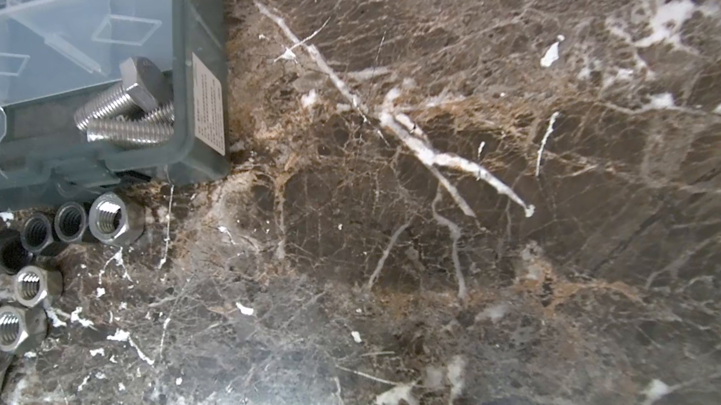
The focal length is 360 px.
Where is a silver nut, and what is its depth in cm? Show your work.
Location: (37, 282)
Opposite edges: (14, 286), (62, 286)
Span in pixels = 62 - 14 = 48 px
Actual span ~ 2.5 cm
Distance from the camera = focal length * actual span / span in pixels = 360 * 2.5 / 48 = 18.8 cm
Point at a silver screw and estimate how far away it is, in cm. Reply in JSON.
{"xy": [116, 130], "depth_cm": 15.6}
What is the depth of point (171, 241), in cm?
19.2
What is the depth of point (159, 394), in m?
0.186
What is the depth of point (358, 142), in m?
0.177
